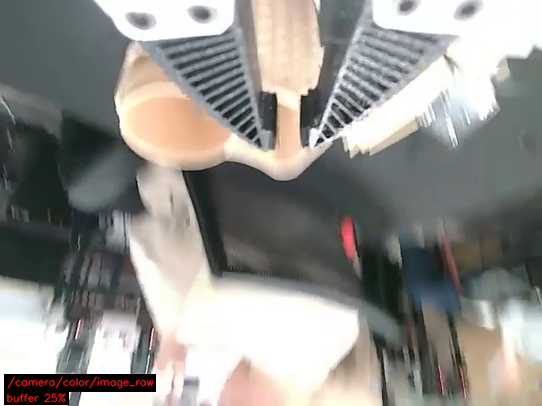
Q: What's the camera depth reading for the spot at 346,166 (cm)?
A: Maybe 60.8 cm.
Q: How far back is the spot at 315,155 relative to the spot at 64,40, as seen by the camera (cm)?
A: 16.9 cm more distance.
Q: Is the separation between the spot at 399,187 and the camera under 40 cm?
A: no
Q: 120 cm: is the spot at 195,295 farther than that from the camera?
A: no
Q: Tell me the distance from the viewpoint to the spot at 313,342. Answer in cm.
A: The camera is 62.9 cm from the spot at 313,342.
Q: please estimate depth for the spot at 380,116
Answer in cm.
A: Close to 50.2 cm.
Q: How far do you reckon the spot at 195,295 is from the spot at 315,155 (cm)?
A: 28.5 cm
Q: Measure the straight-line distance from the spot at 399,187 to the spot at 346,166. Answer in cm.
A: Roughly 12.3 cm in a straight line.
